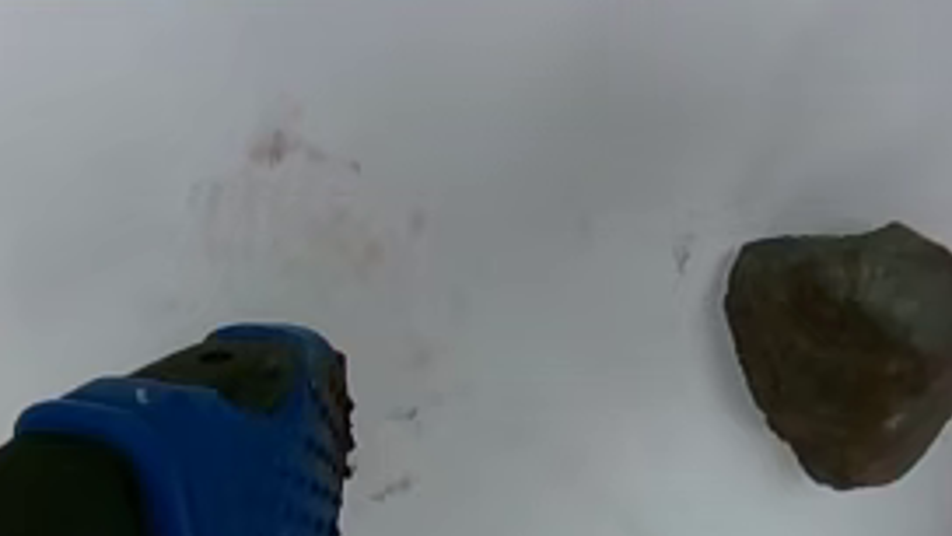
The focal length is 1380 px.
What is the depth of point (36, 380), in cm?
14.7
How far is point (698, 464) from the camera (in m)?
0.148
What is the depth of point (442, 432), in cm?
14.7
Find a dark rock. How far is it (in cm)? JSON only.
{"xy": [866, 348], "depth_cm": 12.1}
